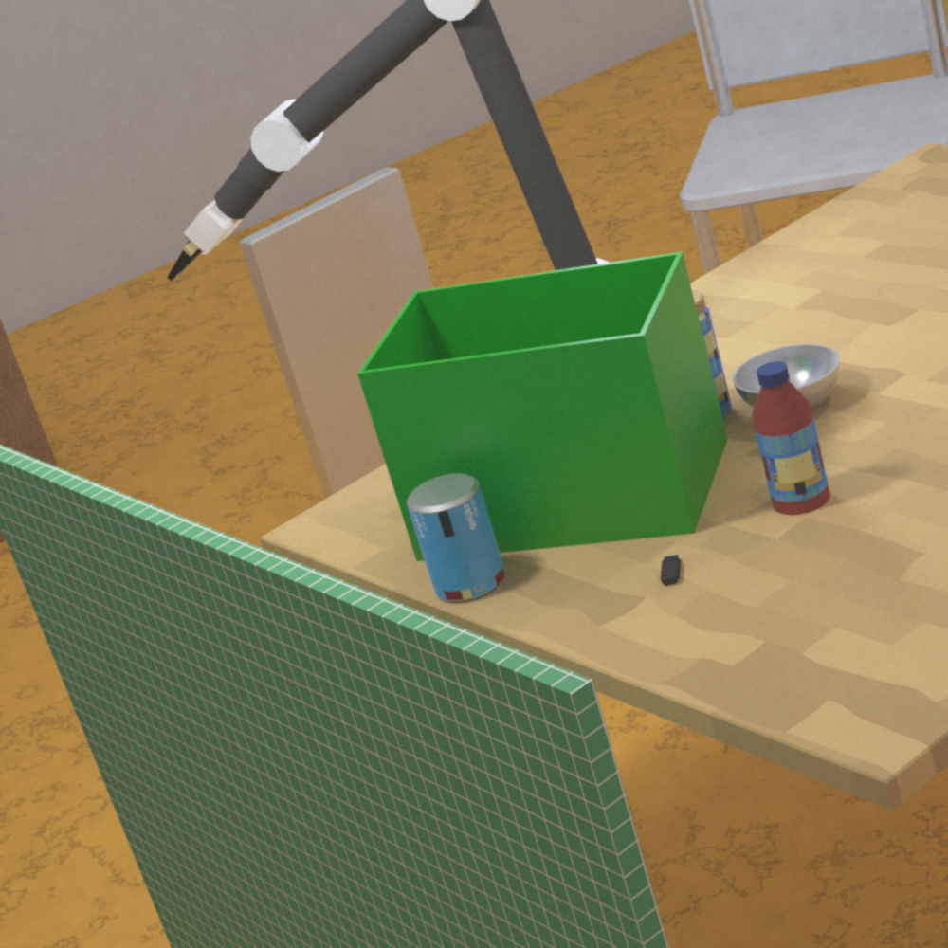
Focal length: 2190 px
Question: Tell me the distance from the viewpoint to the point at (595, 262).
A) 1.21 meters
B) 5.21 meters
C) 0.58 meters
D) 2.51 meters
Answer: D

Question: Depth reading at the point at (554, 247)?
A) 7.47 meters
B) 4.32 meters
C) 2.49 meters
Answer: C

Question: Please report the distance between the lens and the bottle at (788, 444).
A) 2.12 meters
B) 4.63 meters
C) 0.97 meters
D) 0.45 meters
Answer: A

